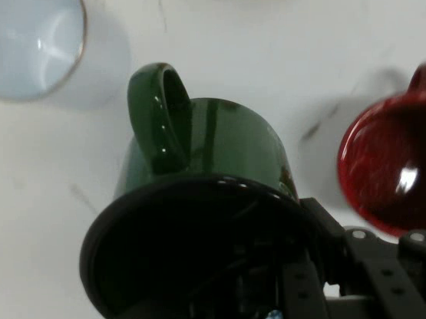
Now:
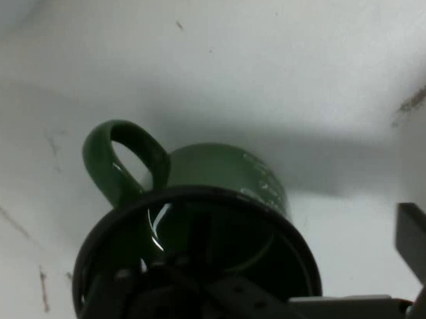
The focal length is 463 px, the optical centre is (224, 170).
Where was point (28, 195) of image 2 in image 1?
[98, 192]
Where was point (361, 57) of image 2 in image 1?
[276, 112]
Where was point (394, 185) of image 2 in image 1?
[302, 184]
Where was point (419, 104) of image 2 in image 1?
[310, 137]
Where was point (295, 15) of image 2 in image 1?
[241, 92]
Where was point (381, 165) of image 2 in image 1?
[294, 172]
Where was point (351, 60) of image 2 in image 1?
[271, 114]
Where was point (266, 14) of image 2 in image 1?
[226, 92]
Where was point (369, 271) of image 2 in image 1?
hidden
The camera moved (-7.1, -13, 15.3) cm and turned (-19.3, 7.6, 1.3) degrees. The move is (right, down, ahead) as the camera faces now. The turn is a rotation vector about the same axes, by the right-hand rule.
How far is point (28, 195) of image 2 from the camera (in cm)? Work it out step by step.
In image 1: (98, 192)
Lens distortion: small
Corrected for the turn = (98, 192) rotated by (19.3, -7.6, -1.3) degrees = (20, 33)
Disparity in y = 33 - 195 = -162 px
Pixels from centre = 33 - 170 = -137 px
Depth = (focal length * move down - pixels from centre * move ahead) / disparity = (463 * (-13) - (-137) * 15.3) / (-162) = (-6019 - (-2096.1)) / (-162) = -3922.9 / (-162) = 24.2 cm
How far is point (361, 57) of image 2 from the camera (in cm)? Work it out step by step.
In image 1: (276, 112)
Lens distortion: small
Corrected for the turn = (276, 112) rotated by (19.3, -7.6, -1.3) degrees = (213, -60)
Disparity in x = 213 - 361 = -148 px
Pixels from centre = 213 - 224 = -11 px
Depth = (focal length * move right - pixels from centre * move ahead) / disparity = (463 * (-7.1) - (-11) * 15.3) / (-148) = (-3287.3 - (-168.3)) / (-148) = -3119 / (-148) = 21.1 cm
